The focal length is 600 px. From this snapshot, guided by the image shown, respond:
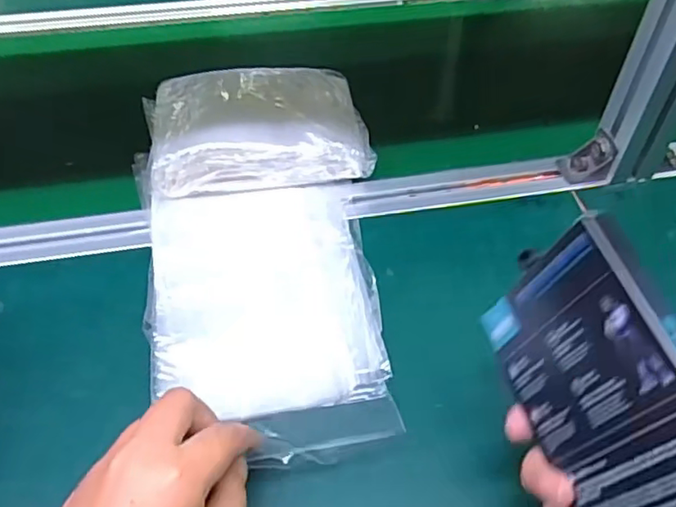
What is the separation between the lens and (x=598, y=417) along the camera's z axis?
26.6 centimetres

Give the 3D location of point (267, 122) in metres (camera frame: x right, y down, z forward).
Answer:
(-0.057, -0.105, 0.481)

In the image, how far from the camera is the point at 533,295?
0.982ft

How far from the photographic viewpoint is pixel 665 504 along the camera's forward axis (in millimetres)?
240

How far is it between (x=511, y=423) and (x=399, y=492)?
0.247ft

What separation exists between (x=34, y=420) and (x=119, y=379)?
0.175 feet

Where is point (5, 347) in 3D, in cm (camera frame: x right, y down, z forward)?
(-21.8, 6.2, 39.5)

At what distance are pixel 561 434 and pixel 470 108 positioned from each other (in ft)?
2.145

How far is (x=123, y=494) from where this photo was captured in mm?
242

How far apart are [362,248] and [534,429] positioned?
18.9 cm

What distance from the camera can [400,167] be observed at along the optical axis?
78.1 cm

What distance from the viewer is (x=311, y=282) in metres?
0.424

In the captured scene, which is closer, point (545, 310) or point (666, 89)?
point (545, 310)

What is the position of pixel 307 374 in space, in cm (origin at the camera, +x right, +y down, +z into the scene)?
(-1.9, 7.6, 37.6)

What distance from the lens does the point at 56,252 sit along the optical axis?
0.431 metres

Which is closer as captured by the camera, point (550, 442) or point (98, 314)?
point (550, 442)

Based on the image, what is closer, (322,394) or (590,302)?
(590,302)

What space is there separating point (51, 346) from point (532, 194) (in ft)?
1.258

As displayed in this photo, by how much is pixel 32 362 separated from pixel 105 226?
0.372 feet

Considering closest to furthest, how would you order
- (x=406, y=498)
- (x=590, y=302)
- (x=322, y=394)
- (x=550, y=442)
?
(x=590, y=302), (x=550, y=442), (x=406, y=498), (x=322, y=394)

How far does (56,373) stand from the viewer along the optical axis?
0.390m

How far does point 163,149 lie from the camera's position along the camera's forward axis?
0.454 m

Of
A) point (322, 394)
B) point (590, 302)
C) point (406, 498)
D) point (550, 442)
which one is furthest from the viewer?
point (322, 394)
